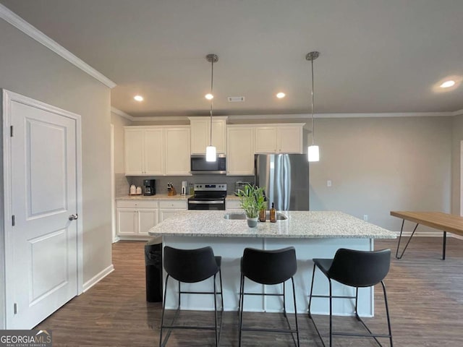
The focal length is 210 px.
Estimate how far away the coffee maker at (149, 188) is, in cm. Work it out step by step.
Edges: (149, 179), (149, 195)
Actual size: about 34.9 cm
Size in pixels = 195 - 179 = 16 px
Depth = focal length * actual size / size in pixels = 210 * 34.9 / 16 = 458.1 cm
